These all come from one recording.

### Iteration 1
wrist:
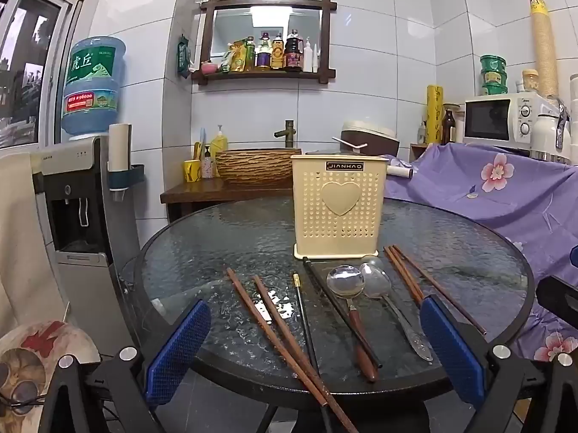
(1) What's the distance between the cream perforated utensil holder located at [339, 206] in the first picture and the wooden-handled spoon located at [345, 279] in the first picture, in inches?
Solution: 4.6

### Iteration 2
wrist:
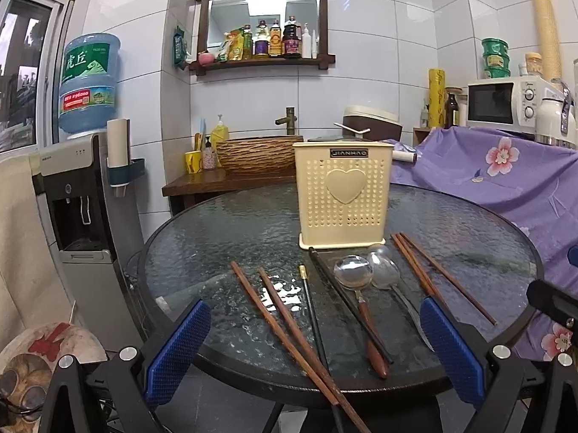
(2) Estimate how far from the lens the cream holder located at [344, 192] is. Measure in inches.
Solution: 14.4
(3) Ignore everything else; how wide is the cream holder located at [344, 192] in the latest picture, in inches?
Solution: 5.1
